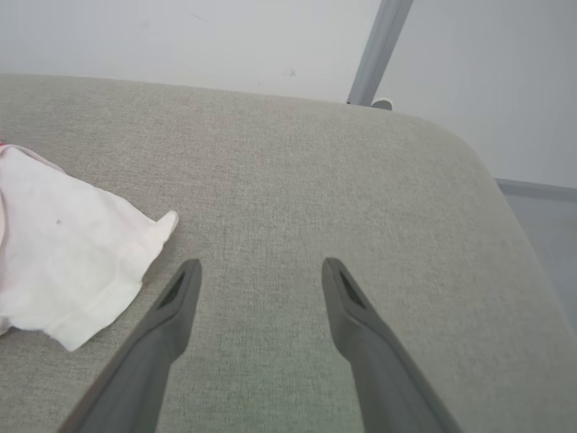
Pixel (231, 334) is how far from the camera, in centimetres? The camera is 17.2cm from pixel (231, 334).
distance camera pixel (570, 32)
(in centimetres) That's 51.6cm.
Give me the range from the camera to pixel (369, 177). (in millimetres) It's roughly 281mm from the lens.
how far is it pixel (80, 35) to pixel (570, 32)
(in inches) Estimated: 30.6in.
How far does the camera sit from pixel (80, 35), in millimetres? Depth: 375mm.
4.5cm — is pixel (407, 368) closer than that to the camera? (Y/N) N
